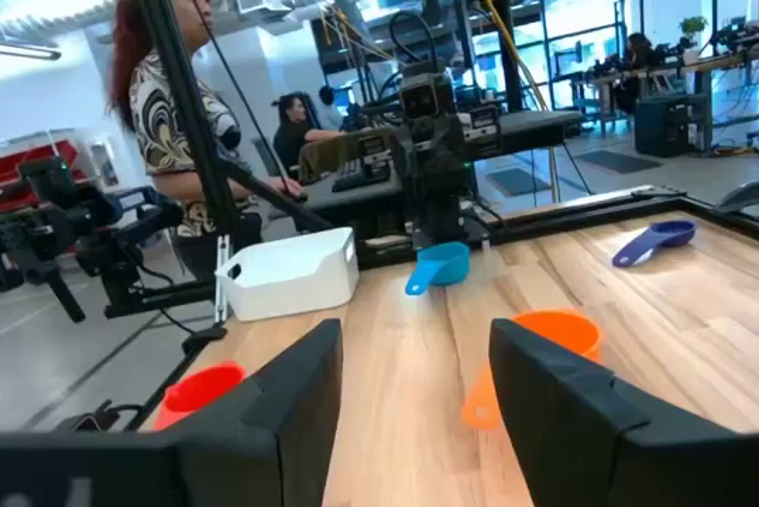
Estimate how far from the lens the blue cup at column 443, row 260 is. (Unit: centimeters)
63.3 centimeters.
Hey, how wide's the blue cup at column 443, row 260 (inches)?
2.3 inches.
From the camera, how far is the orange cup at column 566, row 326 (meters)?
0.387 meters.
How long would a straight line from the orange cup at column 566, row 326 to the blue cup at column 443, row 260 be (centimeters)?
26.1 centimeters.
